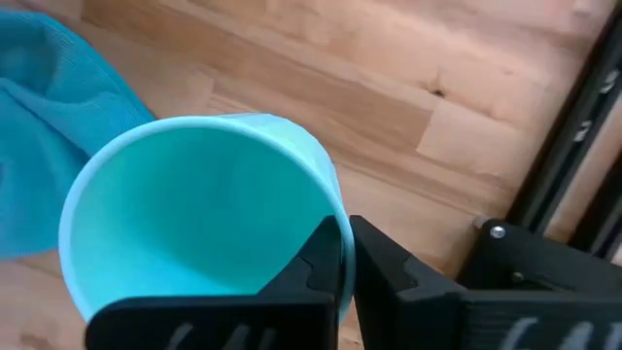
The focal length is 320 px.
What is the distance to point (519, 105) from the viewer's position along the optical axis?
253mm

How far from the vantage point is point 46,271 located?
29.9cm

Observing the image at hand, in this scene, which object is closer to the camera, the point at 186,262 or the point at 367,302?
the point at 367,302

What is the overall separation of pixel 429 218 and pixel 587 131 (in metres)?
0.135

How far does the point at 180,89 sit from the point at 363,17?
16.2cm

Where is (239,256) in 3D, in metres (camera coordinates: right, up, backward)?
(-0.035, -0.036, -0.140)

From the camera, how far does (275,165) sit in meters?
0.142

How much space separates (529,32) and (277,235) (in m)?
0.251

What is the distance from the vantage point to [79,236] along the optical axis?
0.092 metres

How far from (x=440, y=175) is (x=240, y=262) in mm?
192

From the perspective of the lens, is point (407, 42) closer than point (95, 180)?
No

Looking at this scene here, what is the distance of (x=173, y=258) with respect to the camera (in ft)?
0.414

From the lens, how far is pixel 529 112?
0.253m

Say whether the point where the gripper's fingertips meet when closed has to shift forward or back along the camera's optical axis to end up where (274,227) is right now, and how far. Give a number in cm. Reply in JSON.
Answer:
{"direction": "forward", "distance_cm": 3.6}

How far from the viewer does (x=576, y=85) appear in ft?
0.813

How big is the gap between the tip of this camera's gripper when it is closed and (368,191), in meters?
0.167

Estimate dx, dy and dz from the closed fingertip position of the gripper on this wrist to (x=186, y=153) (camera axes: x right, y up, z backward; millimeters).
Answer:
(-60, 27, -10)

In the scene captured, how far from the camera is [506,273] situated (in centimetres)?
24.4

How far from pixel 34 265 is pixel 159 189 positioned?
11.35 inches

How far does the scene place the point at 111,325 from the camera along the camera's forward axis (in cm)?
3.5

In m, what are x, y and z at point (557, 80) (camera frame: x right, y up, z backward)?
(0.191, 0.076, -0.248)

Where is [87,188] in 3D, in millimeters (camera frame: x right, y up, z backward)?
(-64, -4, -88)

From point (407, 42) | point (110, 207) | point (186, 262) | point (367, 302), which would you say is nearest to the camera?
point (367, 302)

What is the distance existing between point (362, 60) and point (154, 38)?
17.3cm

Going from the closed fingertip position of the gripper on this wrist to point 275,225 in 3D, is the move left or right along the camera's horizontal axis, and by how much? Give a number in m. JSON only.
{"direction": "left", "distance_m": 0.030}

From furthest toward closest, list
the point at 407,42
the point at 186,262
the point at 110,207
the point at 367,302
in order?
the point at 407,42 → the point at 186,262 → the point at 110,207 → the point at 367,302
